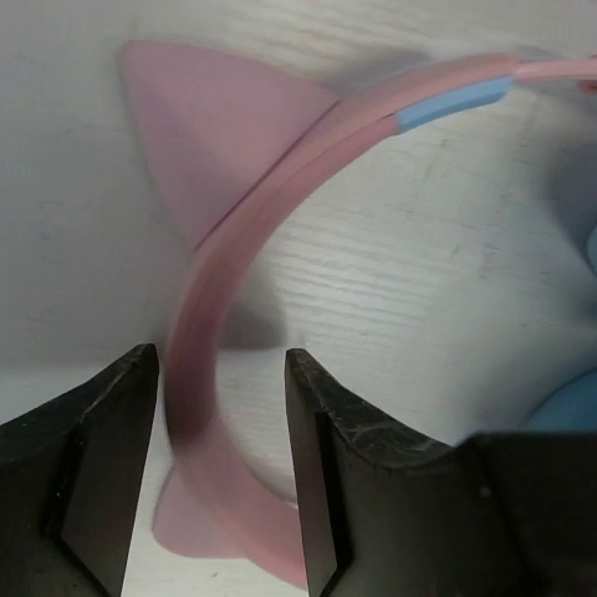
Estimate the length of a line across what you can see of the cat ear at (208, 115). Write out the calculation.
Real size ≈ 4.5 cm
Endpoints: (133, 43), (266, 172)
Apparent size = √((266 − 133)² + (172 − 43)²) = 185 px
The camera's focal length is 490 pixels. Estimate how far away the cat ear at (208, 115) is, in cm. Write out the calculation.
Depth = focal length × real size / apparent size = 490 × 4.5 / 185 = 11.9 cm
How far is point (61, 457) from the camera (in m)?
0.074
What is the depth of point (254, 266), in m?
0.145
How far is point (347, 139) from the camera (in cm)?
12.4
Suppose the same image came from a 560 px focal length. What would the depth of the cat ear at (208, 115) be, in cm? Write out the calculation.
Depth = focal length × real size / apparent size = 560 × 4.5 / 185 = 13.6 cm
